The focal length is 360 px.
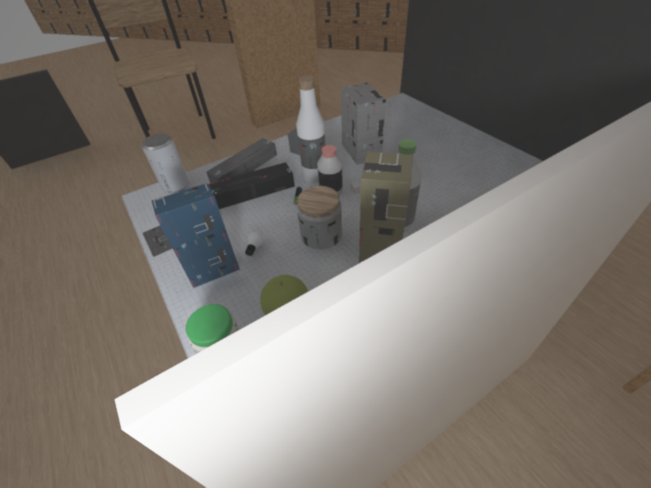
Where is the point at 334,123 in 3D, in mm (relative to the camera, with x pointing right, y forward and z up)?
(25, 1047, 354)

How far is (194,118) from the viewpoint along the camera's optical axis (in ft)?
8.600

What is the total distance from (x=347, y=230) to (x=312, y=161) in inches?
7.50

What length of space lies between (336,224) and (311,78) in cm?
29.5

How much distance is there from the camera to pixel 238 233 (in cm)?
74.2

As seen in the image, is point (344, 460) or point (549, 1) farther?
point (549, 1)

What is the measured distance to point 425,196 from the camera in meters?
0.794

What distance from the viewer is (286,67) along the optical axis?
2325 mm

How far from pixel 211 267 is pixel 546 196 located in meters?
0.516

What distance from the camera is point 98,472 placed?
106.3 centimetres

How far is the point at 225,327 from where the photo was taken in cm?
46.6

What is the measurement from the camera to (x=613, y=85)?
0.682 meters

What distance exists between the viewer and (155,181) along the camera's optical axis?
208.7cm

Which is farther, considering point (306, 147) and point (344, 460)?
point (306, 147)

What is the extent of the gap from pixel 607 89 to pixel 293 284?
71.1 cm

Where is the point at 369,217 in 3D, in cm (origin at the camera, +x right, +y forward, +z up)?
(7.0, 56.0, 4.1)

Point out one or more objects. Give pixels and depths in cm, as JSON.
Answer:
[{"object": "bottle", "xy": [309, 130], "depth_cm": 75.0}, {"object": "box", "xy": [383, 201], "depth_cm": 53.2}]

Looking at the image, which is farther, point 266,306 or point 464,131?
point 464,131
